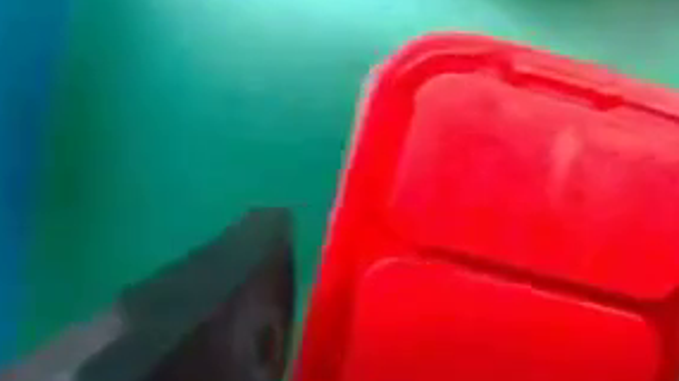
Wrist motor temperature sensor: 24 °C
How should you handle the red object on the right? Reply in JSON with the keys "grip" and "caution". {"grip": "close the gripper gently on an edge", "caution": "avoid squeezing hard, as it may bend or crack"}
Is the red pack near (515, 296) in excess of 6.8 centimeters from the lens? yes
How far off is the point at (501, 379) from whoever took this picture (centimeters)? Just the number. 9.0
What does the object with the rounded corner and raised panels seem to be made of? It seems to be made of plastic.
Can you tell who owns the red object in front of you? No, I can't tell who owns it from a photo.
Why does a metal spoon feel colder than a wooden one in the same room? Metal conducts heat away from your hand faster than wood does.
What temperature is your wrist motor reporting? 24 °C
